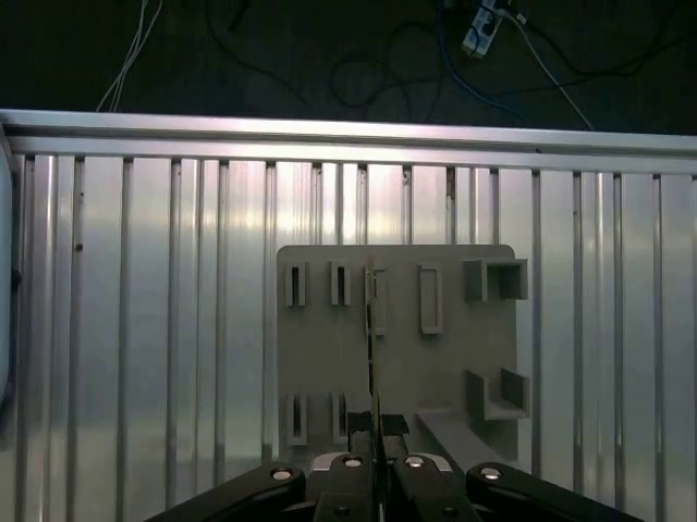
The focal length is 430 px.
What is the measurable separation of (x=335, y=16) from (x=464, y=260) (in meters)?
1.096

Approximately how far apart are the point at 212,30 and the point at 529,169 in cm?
110.6

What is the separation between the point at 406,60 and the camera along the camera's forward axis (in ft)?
4.004

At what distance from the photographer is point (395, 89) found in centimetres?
121.5

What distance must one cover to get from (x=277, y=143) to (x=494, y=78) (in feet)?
3.579

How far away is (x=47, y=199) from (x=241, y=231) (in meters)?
0.162

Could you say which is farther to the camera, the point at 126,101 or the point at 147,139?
the point at 126,101

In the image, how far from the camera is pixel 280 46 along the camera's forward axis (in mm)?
1192

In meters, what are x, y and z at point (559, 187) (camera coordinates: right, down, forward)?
(0.195, -0.073, 0.393)

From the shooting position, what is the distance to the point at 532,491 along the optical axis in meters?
0.098

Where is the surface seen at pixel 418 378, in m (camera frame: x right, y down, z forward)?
(0.061, 0.095, 0.368)

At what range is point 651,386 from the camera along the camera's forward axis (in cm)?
39.3

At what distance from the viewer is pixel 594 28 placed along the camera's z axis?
128.1 cm

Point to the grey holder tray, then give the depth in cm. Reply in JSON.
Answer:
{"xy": [437, 371], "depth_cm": 37.0}

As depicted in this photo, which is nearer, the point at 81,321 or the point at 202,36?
the point at 81,321

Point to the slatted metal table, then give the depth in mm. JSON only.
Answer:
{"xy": [130, 325], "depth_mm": 358}

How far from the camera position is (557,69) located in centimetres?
126.4

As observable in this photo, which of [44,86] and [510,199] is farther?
[44,86]

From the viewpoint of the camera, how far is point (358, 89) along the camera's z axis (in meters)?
1.206
